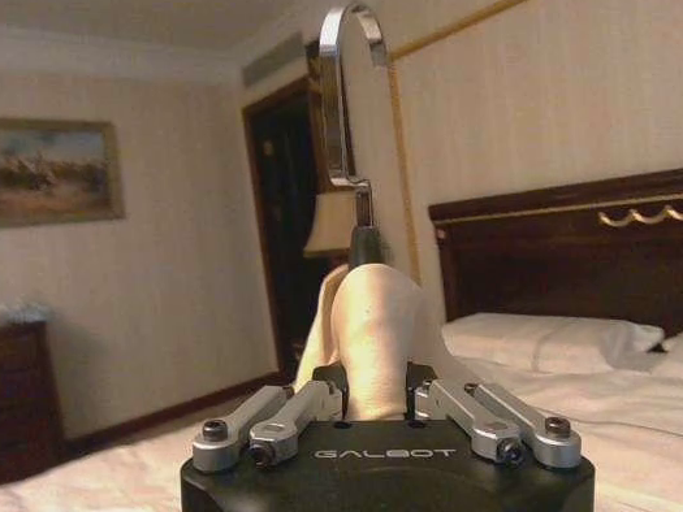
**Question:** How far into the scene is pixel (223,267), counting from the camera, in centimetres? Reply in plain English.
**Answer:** Pixel (223,267) has a depth from the camera of 378.7 cm.

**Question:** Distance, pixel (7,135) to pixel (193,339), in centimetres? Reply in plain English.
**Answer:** The segment joining pixel (7,135) and pixel (193,339) has a length of 170.3 cm.

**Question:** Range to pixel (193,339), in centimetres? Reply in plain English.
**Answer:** Measured from the camera, pixel (193,339) is 361.9 cm away.

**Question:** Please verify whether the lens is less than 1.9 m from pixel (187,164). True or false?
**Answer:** False.

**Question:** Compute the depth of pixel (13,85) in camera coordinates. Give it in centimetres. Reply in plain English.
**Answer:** In camera coordinates, pixel (13,85) has a depth of 297.1 cm.

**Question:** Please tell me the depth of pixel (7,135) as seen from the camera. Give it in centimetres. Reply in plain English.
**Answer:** In camera coordinates, pixel (7,135) has a depth of 293.7 cm.

